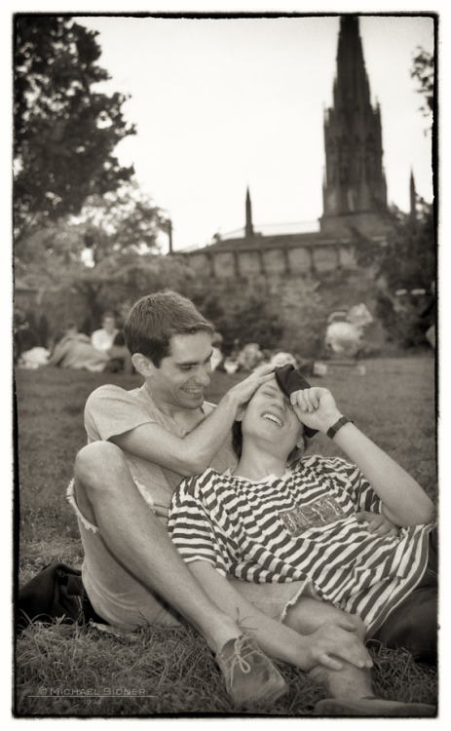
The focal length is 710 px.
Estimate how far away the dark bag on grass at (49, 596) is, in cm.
279.3
